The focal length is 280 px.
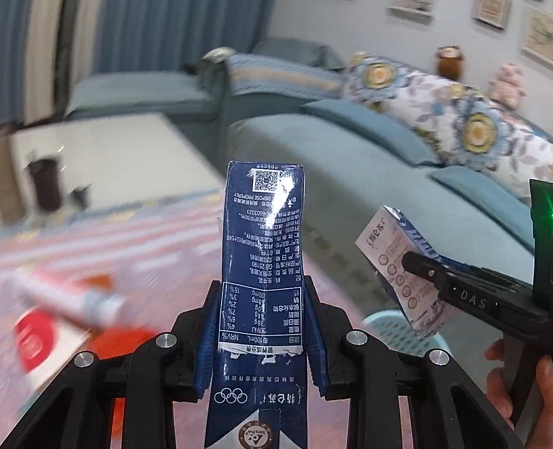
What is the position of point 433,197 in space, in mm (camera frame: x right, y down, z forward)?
(481, -80, 748)

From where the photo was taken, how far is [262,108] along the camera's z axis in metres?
1.153

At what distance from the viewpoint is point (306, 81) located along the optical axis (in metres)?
1.229

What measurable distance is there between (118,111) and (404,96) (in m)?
1.250

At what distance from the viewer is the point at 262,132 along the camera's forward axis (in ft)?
3.288

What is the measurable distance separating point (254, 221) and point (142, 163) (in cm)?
62.7

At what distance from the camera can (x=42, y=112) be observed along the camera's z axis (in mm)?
1381

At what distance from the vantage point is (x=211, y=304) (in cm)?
9.5

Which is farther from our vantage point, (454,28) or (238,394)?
(454,28)

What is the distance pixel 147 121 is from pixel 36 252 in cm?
73.5

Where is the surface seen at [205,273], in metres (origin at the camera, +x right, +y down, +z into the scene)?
(-0.102, 0.070, 0.386)

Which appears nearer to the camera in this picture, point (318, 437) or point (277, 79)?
point (318, 437)

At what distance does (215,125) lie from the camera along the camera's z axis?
128.3 cm

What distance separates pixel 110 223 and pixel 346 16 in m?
1.939

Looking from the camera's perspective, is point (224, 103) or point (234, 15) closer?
point (224, 103)

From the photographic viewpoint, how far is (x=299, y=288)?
0.103 meters

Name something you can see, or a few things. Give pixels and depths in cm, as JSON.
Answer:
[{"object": "table", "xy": [154, 237], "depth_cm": 41.9}, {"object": "sofa", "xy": [354, 147], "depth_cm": 95.4}]

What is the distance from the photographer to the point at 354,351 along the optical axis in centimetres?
7.1
